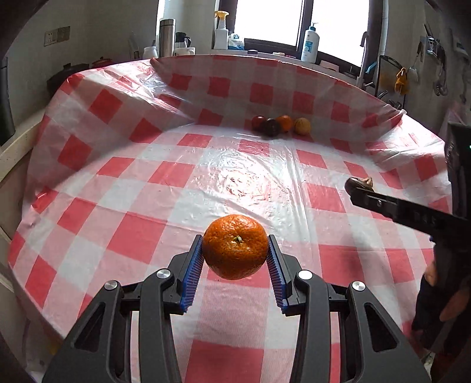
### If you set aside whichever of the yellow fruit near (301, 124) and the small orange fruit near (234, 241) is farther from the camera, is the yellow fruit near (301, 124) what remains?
No

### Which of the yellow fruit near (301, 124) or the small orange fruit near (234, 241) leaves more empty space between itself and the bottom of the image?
The yellow fruit

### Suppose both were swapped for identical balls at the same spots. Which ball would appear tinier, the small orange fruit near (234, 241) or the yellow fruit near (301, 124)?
The yellow fruit

